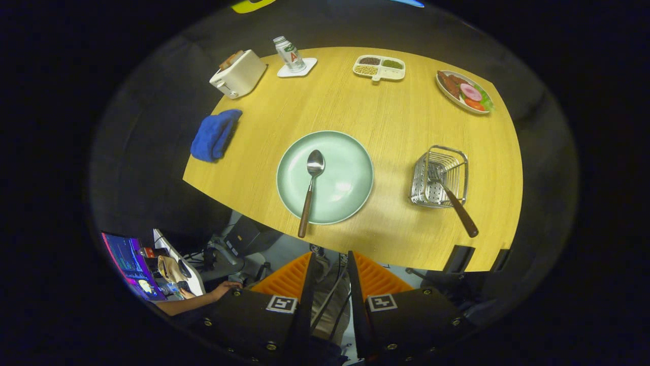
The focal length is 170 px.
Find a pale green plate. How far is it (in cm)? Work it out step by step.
Location: (350, 173)
Opposite edges: (276, 177), (374, 177)
Apparent size = 374 - 276 = 98 px
Physical size ~ 21.0 cm
Depth = focal length * physical size / apparent size = 170 * 21.0 / 98 = 36.4 cm
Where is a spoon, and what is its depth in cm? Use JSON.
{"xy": [311, 188], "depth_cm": 33.7}
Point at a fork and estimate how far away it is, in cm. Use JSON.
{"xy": [453, 200], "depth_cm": 19.0}
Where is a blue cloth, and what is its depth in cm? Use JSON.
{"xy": [215, 135], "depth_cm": 38.9}
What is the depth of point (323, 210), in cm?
34.2
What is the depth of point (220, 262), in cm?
115.6
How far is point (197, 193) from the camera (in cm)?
92.0
